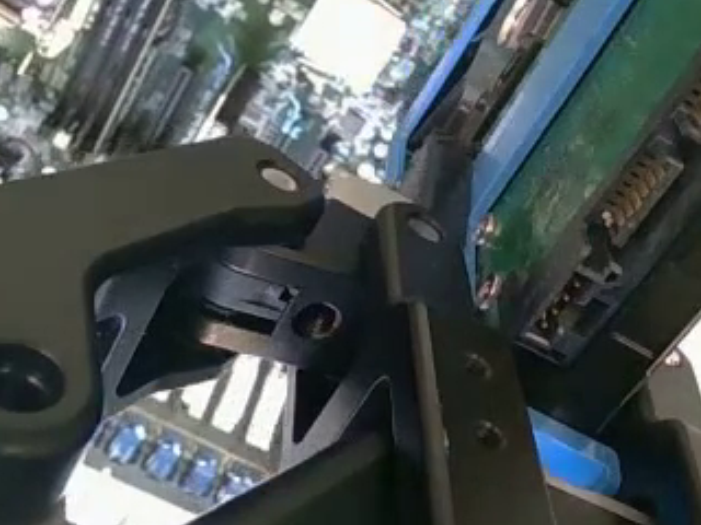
What's the depth to the surface at (246, 265)? No need to be exact.
Around 0.10m.
Can you tell me whether the surface at (601, 381) or the surface at (419, 71) is closer to the camera?
The surface at (601, 381).
What's farther from the viewpoint: the surface at (524, 136) or the surface at (270, 55)?
The surface at (270, 55).
Let me know the depth of the surface at (480, 252). No need to be exact.
Around 0.13m.
Measure the straight-line distance from the surface at (524, 136) to the surface at (480, 252). No need to be exact.
Around 0.02m.
Depth of the surface at (686, 379) from the viewer? No need to be exact.
Around 0.11m.
